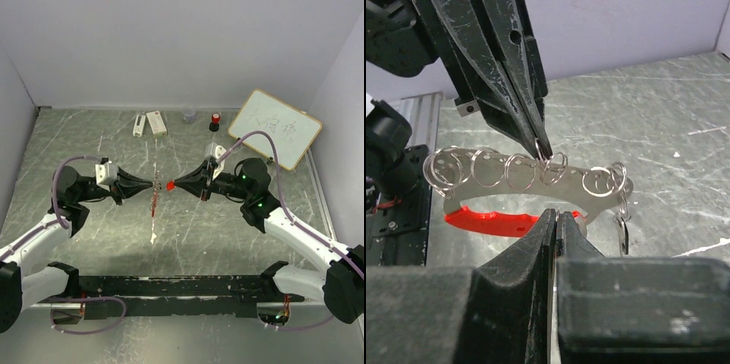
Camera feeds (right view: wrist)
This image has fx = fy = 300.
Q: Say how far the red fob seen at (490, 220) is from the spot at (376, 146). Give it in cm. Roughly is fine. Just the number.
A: 28
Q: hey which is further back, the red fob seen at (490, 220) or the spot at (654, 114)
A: spot at (654, 114)
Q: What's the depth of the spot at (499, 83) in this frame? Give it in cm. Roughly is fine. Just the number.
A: 20
